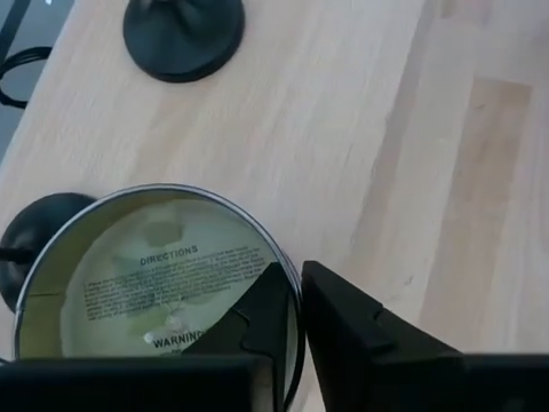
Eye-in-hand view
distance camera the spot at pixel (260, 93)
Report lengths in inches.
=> 8 in.
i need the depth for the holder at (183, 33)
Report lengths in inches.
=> 7 in.
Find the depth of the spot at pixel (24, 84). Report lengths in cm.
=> 131 cm.
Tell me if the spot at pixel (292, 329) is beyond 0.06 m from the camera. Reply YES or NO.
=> YES.
